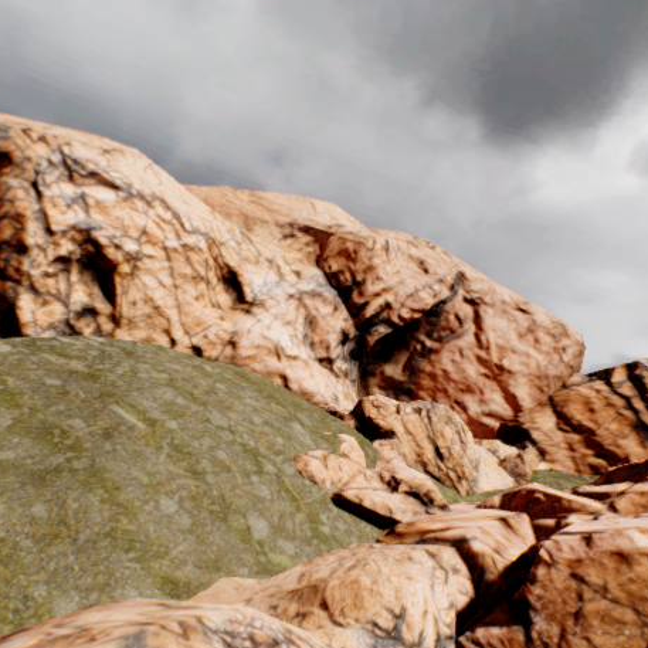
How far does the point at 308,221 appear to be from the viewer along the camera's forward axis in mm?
45330

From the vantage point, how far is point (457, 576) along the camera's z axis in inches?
538

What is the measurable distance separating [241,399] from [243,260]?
47.0ft

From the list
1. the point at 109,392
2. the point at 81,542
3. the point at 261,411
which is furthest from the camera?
the point at 261,411

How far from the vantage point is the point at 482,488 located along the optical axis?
89.7 ft

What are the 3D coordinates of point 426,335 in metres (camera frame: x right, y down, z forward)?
(9.55, 1.14, 41.19)

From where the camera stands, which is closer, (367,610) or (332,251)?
(367,610)

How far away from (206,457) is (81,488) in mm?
4513

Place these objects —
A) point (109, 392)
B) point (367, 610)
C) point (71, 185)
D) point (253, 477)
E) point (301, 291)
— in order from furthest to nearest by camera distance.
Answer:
point (301, 291) > point (71, 185) > point (109, 392) > point (253, 477) > point (367, 610)

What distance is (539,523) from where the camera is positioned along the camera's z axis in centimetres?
1718

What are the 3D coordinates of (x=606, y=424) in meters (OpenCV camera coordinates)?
(23.31, 8.31, 34.56)

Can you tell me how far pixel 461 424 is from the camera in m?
30.2

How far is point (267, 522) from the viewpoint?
626 inches

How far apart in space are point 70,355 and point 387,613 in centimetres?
1894

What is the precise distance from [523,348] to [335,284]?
1885cm

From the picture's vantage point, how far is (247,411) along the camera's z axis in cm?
2275

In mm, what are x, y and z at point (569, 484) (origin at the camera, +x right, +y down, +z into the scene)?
(17357, 11333, 29527)

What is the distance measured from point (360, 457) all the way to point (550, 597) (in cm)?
1382

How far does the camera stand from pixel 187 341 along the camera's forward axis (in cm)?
3001

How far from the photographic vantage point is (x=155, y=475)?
15.9 meters

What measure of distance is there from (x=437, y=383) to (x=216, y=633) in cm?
3720

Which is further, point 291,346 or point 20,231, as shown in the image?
point 291,346

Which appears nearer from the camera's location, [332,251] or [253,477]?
[253,477]
